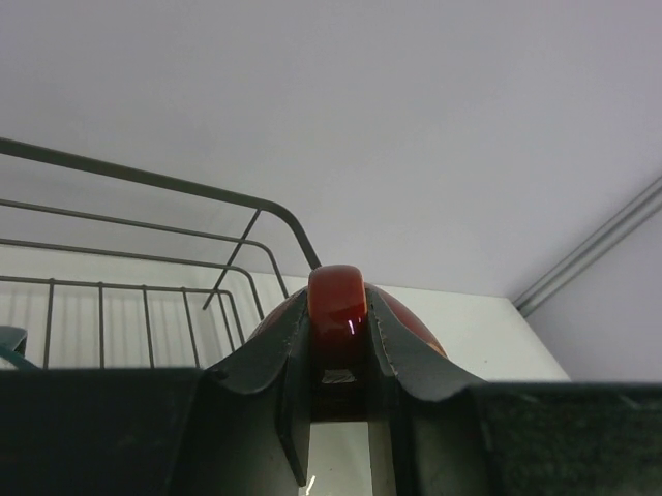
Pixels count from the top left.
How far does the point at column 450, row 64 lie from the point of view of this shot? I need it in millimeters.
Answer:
325 millimeters
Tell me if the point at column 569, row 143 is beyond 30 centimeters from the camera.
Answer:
yes
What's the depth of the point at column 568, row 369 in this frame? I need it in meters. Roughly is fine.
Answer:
0.70 meters
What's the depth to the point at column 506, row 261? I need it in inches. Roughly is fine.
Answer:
25 inches
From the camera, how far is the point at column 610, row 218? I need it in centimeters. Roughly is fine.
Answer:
66 centimeters
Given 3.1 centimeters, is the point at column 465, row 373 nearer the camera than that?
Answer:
no
